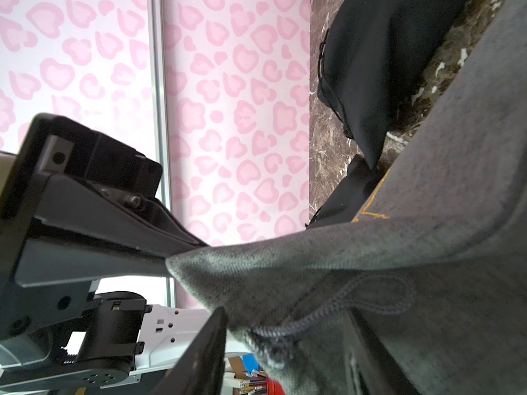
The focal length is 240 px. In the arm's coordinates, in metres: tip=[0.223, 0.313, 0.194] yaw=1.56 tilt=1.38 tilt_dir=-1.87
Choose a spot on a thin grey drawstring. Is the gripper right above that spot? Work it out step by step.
Thin grey drawstring: at (275, 340)
Where the gripper would land: (284, 319)
Offset right in the image ≈ 0.007 m (as if seen from straight overhead; perspective puts the point's pixel left of the landing spot)
Offset up in the image ≈ -0.002 m
Image right, in the arm's axes = (cos(yaw), sin(yaw)) = (cos(1.56), sin(1.56)) = (0.011, 1.000)
Image up, in the arm's axes = (-sin(yaw), cos(yaw)) = (-1.000, 0.011)
Move = offset right × image right + offset up × image up = 0.007 × (0.011, 1.000) + (-0.002) × (-1.000, 0.011) = (0.002, 0.007) m
Target = tip + move = (0.223, 0.313) + (0.002, 0.007) = (0.225, 0.320) m
Distance to move = √(0.002² + 0.007²) = 0.007 m
Lined up (within 0.02 m)? 0.007 < 0.02, so yes
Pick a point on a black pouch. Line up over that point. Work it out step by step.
Black pouch: at (396, 14)
Where the gripper would land: (284, 319)
Offset right in the image ≈ -0.117 m (as if seen from straight overhead; perspective puts the point's pixel right of the landing spot)
Offset up in the image ≈ 0.165 m
Image right, in the arm's axes = (cos(yaw), sin(yaw)) = (cos(1.56), sin(1.56)) = (0.011, 1.000)
Image up, in the arm's axes = (-sin(yaw), cos(yaw)) = (-1.000, 0.011)
Move = offset right × image right + offset up × image up = -0.117 × (0.011, 1.000) + 0.165 × (-1.000, 0.011) = (-0.166, -0.115) m
Target = tip + move = (0.223, 0.313) + (-0.166, -0.115) = (0.057, 0.198) m
Distance to move = √((-0.166)² + (-0.115)²) = 0.202 m
Lined up before moving (within 0.02 m)? 0.202 ≥ 0.02, so no
